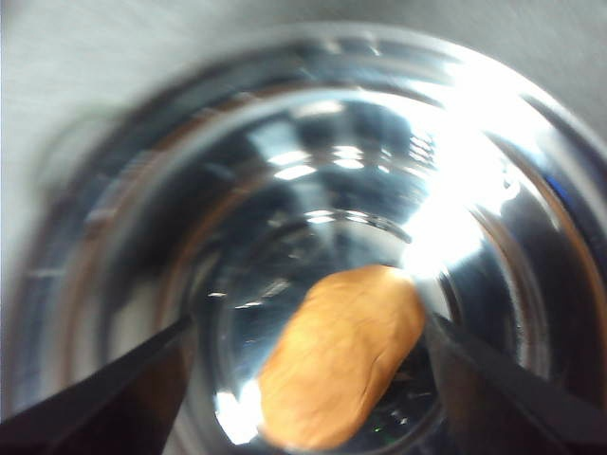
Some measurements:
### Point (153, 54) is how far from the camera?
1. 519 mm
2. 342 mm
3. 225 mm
2

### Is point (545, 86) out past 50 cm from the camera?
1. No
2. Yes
1

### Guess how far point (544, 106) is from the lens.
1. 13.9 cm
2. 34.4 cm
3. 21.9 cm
1

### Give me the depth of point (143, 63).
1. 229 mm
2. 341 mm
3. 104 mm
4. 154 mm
2

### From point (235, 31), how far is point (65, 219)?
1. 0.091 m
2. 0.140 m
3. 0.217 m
3

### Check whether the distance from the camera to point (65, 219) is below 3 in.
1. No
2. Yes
1

